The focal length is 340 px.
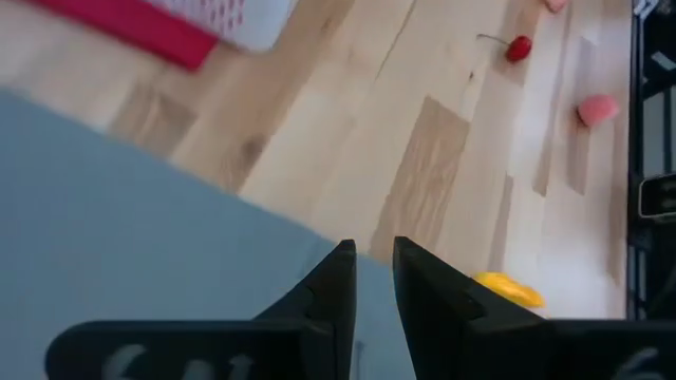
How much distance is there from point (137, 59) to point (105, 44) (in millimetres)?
19

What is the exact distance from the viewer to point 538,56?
14.41 inches

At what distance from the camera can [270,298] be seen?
0.644 feet

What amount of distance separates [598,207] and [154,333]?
0.397 m

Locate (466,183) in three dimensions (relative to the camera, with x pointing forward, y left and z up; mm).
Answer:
(278, -101, 9)

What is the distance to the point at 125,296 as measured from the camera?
0.561 feet

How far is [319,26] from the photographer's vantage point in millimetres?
270

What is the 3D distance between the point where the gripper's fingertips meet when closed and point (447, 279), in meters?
0.037

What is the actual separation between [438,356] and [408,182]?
196 millimetres

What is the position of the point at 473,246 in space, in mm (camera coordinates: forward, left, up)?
(262, -101, -41)

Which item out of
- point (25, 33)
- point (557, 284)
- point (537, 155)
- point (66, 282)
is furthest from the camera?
point (537, 155)

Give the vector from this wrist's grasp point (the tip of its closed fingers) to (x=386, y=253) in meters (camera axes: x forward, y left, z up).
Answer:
(0.124, -0.020, -0.022)

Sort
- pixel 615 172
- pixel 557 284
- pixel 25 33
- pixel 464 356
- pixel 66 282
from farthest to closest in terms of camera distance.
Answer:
1. pixel 615 172
2. pixel 557 284
3. pixel 25 33
4. pixel 66 282
5. pixel 464 356

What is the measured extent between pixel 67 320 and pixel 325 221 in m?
0.143

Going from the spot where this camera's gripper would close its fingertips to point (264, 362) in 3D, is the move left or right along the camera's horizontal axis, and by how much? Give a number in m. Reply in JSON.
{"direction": "left", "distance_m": 0.018}

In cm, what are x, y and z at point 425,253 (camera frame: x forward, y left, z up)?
(9.2, -2.2, -1.6)

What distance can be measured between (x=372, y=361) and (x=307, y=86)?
19.1 centimetres

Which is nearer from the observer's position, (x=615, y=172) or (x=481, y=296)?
(x=481, y=296)

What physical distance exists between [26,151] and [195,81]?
0.096 m

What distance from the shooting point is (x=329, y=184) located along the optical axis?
0.234 m

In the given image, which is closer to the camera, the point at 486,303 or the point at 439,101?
the point at 486,303

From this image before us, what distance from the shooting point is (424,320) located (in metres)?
0.076

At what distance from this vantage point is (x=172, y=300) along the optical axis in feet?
0.584

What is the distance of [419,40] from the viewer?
12.09 inches

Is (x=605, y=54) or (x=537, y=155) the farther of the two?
(x=605, y=54)

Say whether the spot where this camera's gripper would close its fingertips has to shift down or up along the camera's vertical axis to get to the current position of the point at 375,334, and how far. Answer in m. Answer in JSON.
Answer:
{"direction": "down", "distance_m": 0.069}

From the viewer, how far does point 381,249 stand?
234mm
